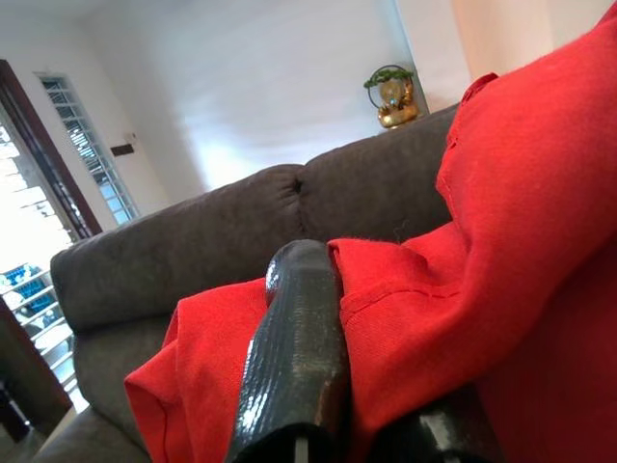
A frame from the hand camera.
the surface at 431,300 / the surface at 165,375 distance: 2.7in.
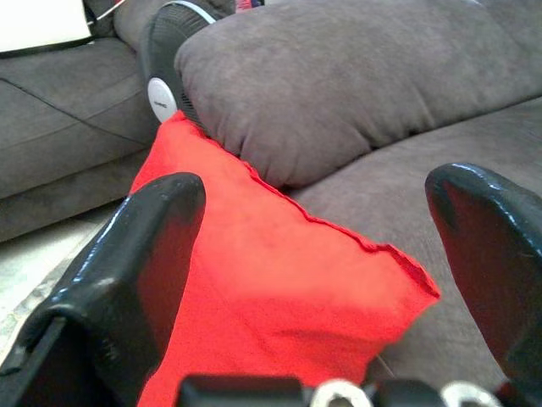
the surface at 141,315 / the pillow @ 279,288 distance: 6.8in.
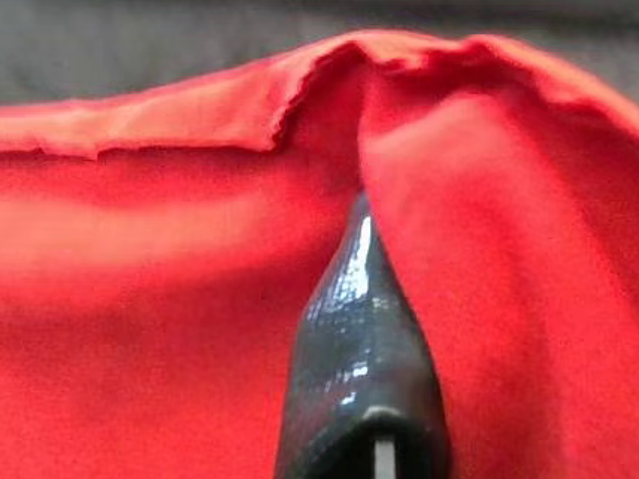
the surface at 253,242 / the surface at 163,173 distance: 1.0in.
